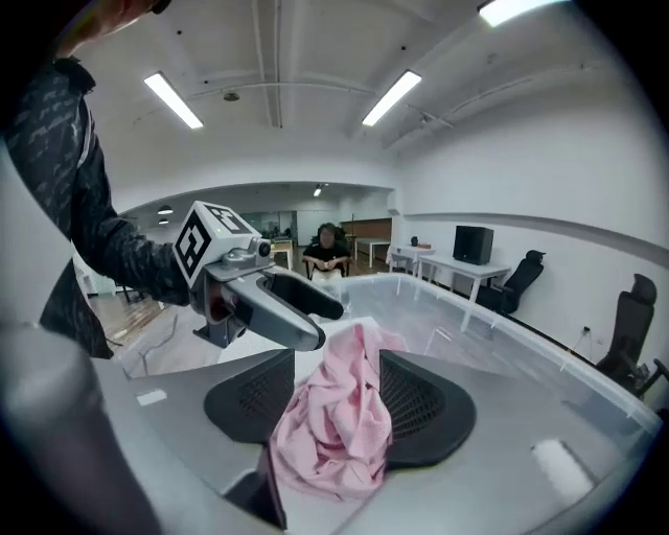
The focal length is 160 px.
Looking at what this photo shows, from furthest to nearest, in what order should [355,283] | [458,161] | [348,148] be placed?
[348,148] > [458,161] > [355,283]

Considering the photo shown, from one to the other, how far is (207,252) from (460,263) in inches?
92.39

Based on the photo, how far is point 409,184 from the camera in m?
3.130

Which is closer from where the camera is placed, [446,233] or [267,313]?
[267,313]

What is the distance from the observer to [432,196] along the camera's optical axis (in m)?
2.620

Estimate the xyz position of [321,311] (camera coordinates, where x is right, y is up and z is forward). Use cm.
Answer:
(-1.6, -5.1, 19.8)

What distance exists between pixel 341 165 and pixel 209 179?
2710 millimetres

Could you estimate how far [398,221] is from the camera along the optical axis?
3.740m

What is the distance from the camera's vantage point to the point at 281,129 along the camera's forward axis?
246.2 centimetres

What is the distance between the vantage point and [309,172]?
288.2 centimetres

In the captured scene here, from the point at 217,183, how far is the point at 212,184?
0.113m

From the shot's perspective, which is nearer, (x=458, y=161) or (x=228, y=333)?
(x=228, y=333)

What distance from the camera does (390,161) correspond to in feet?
10.496

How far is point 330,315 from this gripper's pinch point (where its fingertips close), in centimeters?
9.2

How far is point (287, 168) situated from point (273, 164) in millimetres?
304

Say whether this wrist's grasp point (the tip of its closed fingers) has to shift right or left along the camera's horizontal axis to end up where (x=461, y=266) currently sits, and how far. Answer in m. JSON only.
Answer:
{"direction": "right", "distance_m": 1.492}

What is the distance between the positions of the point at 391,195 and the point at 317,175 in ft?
6.248

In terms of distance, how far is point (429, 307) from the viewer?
261 mm

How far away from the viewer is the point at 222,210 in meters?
0.153

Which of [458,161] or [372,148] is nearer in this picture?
[458,161]

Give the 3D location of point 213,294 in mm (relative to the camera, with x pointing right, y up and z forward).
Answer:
(-110, -20, 124)

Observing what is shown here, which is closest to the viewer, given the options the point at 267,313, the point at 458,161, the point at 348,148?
the point at 267,313

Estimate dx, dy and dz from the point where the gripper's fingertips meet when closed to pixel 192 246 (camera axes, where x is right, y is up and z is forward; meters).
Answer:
(-0.123, 0.077, 0.010)

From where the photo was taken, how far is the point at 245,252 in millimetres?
155

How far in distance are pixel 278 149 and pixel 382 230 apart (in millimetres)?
3455

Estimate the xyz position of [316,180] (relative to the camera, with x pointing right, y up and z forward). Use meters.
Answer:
(-0.368, 1.875, 2.957)
